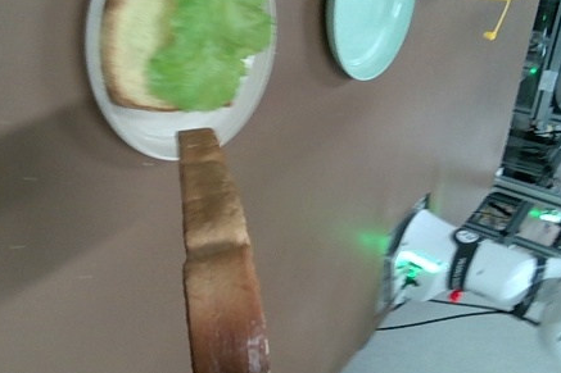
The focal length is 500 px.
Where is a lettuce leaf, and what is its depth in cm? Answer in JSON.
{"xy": [222, 23], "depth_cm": 40.2}
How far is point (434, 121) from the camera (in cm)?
100.4
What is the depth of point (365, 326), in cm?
107.1
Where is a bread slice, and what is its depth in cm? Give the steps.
Pixel: (139, 7)
Endpoints: (101, 40), (166, 39)
Size in pixels = sqrt((166 - 101)^2 + (40 - 39)^2) = 65 px
Actual size: about 5.0 cm
Distance from the camera = focal length * actual size / size in pixels = 500 * 5.0 / 65 = 38.5 cm
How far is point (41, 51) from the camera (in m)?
0.34
